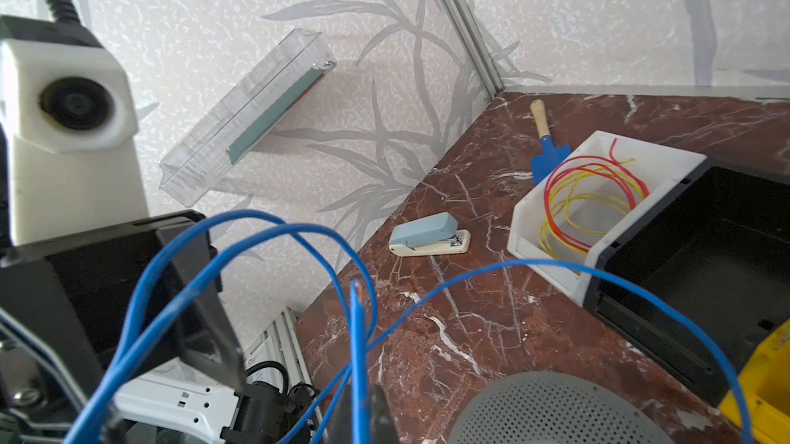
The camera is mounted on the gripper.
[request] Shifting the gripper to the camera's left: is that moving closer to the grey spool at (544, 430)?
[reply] no
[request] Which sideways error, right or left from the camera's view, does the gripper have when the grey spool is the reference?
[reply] left
